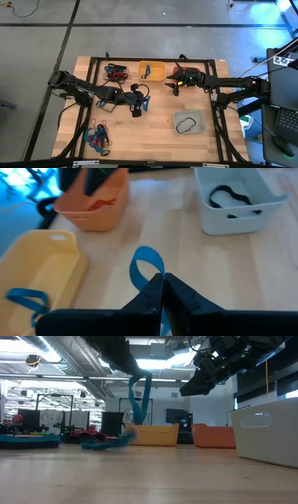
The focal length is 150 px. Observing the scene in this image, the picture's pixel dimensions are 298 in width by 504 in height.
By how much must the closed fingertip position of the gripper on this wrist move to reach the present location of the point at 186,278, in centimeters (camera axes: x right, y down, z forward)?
(5.7, 2.7, 17.3)

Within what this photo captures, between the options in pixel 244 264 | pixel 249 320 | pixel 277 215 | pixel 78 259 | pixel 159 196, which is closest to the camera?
pixel 249 320

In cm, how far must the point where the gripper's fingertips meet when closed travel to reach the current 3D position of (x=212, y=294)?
18.5

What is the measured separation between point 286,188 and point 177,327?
0.46 m

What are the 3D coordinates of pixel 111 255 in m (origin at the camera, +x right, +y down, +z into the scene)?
(-0.088, 0.006, 0.342)

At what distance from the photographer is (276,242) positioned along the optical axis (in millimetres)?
288

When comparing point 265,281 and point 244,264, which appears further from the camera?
point 244,264

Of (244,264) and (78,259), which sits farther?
(78,259)

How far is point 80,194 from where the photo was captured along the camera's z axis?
42.8 cm

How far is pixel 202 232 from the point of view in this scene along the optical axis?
0.33 metres

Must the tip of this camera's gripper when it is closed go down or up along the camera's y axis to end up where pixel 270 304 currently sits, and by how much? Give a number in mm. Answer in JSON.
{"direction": "down", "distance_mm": 62}

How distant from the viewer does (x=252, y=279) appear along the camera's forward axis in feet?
0.85

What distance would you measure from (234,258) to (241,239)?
4.8cm

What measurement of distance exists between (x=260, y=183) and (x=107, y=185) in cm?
40.5

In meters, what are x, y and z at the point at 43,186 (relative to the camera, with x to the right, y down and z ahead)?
(-1.728, -1.090, 2.413)

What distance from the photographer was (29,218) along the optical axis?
6.618ft

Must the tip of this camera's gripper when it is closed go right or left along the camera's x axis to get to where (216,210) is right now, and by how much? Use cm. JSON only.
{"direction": "right", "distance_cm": 10.3}

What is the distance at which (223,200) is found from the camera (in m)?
0.36

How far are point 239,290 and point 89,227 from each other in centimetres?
35.0

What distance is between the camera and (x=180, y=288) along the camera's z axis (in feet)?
0.26

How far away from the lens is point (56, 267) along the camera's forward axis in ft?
1.15

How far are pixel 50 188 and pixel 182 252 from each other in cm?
280.2

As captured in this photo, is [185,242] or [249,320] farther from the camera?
[185,242]

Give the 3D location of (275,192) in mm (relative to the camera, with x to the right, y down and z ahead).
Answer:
(297, -146, 355)

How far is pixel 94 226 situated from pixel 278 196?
14.85 inches

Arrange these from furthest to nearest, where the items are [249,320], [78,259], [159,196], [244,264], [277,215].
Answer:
[159,196], [277,215], [78,259], [244,264], [249,320]

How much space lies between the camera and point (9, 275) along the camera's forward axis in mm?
297
